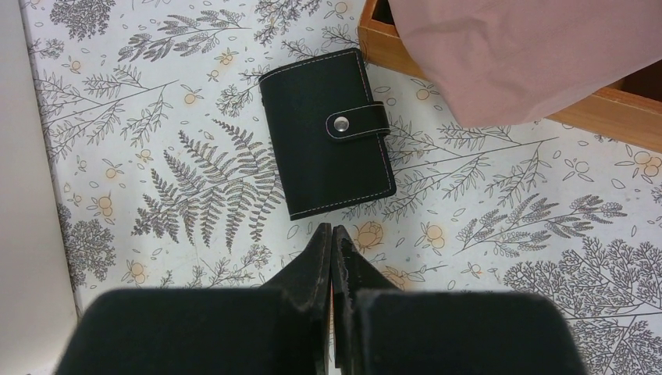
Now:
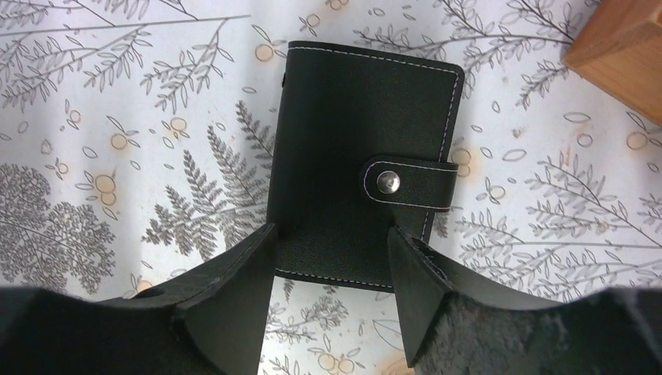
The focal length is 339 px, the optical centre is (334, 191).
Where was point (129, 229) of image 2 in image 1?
[122, 229]
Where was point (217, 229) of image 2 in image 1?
[178, 214]
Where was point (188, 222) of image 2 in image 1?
[159, 214]
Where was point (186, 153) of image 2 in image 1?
[152, 170]
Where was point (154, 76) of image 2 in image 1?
[128, 127]
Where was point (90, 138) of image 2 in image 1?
[93, 175]
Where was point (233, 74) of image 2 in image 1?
[174, 115]
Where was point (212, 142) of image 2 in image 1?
[167, 159]
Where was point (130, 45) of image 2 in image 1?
[112, 113]
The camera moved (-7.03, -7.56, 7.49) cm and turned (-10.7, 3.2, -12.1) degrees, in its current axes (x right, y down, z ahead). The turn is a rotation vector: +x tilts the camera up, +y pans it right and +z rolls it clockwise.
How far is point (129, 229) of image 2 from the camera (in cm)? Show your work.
Same point in image 1: (122, 229)
Lens distortion: small
With the camera's turn undone = (122, 229) rotated by (10.7, -3.2, 12.1) degrees = (96, 117)
Shift in y = 117 − 229 = -112 px
Pixels from centre = 117 − 191 = -74 px
Depth = (focal length × move down − pixels from centre × move ahead) / shift = (339 × (-7.56) − (-74) × 7.49) / (-112) = (-2562.84 − (-554.26)) / (-112) = -2008.58 / (-112) = 17.9 cm
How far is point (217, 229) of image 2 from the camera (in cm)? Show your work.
Same point in image 1: (178, 214)
Lens distortion: small
With the camera's turn undone = (178, 214) rotated by (10.7, -3.2, 12.1) degrees = (157, 114)
Shift in y = 114 − 229 = -115 px
Pixels from centre = 114 − 191 = -77 px
Depth = (focal length × move down − pixels from centre × move ahead) / shift = (339 × (-7.56) − (-77) × 7.49) / (-115) = (-2562.84 − (-576.73)) / (-115) = -1986.11 / (-115) = 17.3 cm
